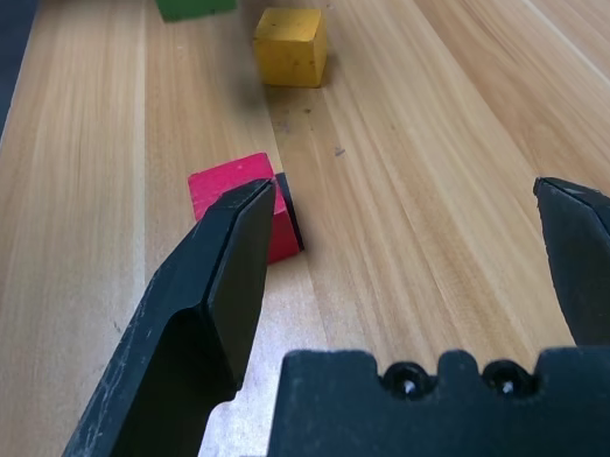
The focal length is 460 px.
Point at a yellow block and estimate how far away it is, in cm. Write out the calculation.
Location: (289, 40)
Endpoints: (289, 9), (289, 85)
Size in pixels = 85 − 9 = 76 px
Actual size ≈ 5.0 cm
Distance = focal length × actual size ÷ size in pixels = 460 × 5.0 ÷ 76 = 30.3 cm
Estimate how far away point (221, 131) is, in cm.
29.4
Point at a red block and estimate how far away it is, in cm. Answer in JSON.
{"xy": [209, 183], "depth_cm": 21.6}
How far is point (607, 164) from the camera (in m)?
0.265
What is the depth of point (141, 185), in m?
0.267
